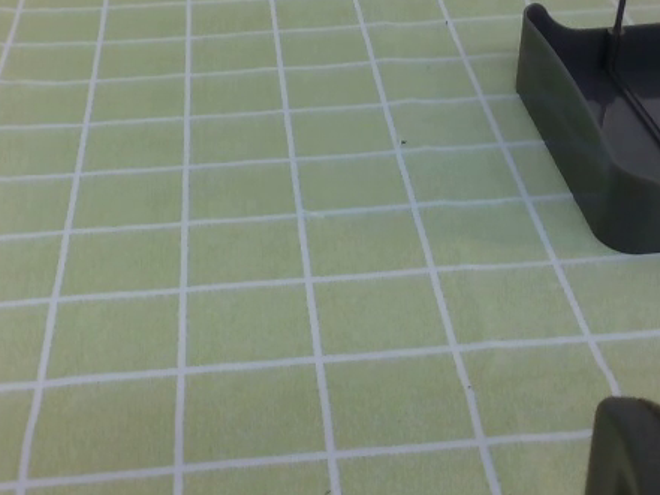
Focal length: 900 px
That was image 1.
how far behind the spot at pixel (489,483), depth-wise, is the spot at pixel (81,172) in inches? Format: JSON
{"estimate_in": 4.7}

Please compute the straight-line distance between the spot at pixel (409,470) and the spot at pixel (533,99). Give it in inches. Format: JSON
{"estimate_in": 8.4}

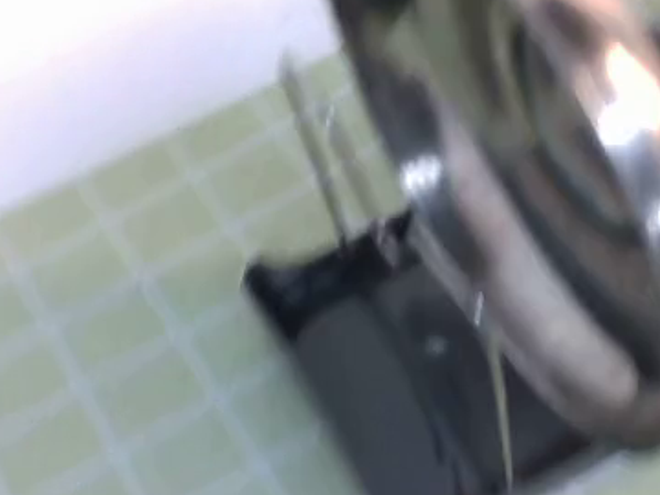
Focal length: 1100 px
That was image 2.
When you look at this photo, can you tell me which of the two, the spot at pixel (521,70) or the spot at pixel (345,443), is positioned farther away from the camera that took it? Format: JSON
{"estimate": "spot at pixel (345,443)"}

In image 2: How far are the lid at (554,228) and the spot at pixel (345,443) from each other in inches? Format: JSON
{"estimate_in": 4.9}

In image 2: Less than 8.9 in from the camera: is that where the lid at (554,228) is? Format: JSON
{"estimate": false}

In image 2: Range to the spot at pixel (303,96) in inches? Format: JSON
{"estimate_in": 22.9}

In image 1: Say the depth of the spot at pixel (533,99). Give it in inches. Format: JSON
{"estimate_in": 17.0}

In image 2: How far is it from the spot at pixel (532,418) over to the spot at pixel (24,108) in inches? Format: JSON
{"estimate_in": 10.7}

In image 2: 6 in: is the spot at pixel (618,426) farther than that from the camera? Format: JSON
{"estimate": true}

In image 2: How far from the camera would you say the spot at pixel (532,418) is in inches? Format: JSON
{"estimate_in": 17.9}

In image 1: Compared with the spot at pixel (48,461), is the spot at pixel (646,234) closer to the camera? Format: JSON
{"estimate": false}

